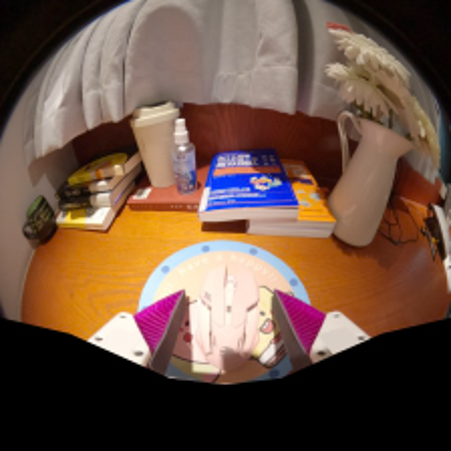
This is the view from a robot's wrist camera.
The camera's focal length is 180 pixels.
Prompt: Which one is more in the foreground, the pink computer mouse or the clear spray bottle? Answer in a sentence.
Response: Of the pink computer mouse and the clear spray bottle, the one in front from the camera's view is the pink computer mouse.

